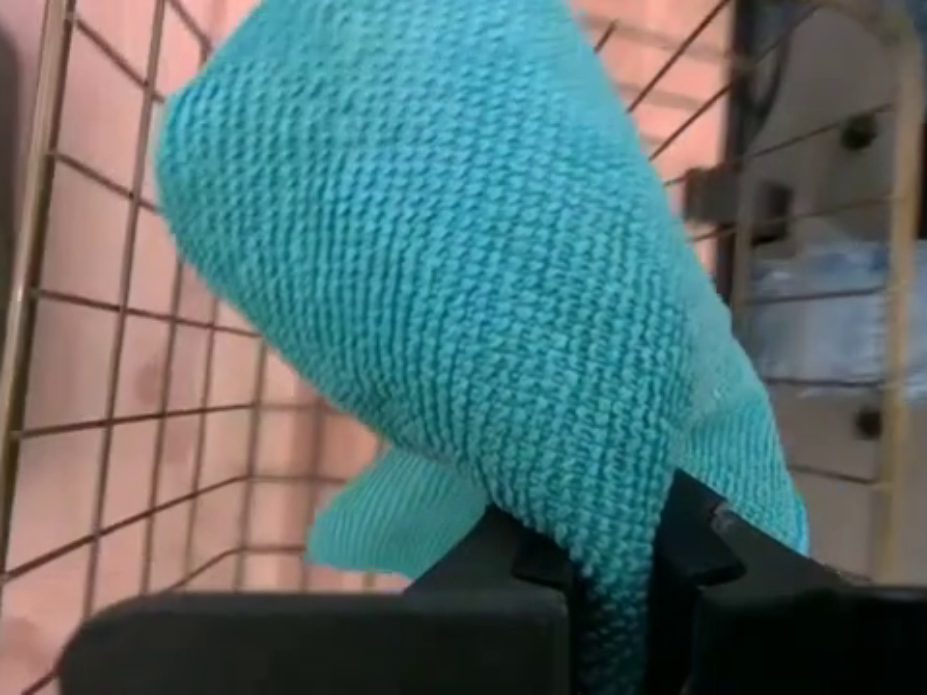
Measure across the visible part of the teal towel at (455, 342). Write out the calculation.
Physical size ≈ 5.3 cm
Edge pixels: (332, 401), (684, 234)
Size in pixels = √((684 - 332)² + (401 - 234)²) = 390 px
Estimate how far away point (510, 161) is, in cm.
7.5
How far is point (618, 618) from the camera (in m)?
0.072
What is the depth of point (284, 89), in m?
0.074
